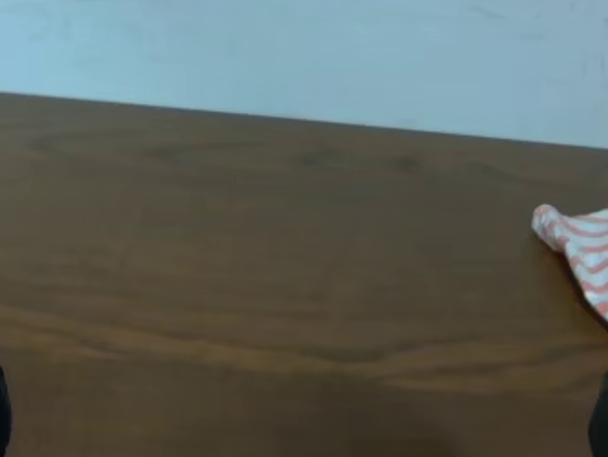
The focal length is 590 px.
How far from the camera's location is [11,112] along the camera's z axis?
0.572 metres

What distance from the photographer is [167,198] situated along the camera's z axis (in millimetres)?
464

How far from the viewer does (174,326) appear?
1.144 ft

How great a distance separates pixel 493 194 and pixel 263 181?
20.0 centimetres

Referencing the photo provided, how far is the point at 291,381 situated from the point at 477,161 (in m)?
0.337

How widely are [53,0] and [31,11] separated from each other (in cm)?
2.6

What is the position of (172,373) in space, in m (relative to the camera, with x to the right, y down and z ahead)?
(-0.070, 0.077, 0.320)

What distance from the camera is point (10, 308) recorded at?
348 mm

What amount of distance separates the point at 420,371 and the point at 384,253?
11.4 centimetres

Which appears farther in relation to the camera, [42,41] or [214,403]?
[42,41]

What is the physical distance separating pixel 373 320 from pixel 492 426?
0.302 feet

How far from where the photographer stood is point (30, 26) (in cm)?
57.1

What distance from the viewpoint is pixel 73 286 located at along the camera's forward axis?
370 millimetres

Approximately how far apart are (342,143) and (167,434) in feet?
1.168

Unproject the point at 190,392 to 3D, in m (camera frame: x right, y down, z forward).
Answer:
(-0.058, 0.084, 0.310)

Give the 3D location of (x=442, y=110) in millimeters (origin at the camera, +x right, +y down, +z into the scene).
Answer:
(143, -122, 607)

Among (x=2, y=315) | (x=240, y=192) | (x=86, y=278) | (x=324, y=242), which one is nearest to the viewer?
(x=2, y=315)

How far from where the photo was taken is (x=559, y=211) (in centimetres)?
50.1

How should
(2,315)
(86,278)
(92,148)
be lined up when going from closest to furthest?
(2,315) → (86,278) → (92,148)

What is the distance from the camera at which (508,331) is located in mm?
369

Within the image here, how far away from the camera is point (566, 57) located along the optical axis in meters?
0.573

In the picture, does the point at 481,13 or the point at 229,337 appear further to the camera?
the point at 481,13

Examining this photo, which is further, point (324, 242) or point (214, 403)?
point (324, 242)
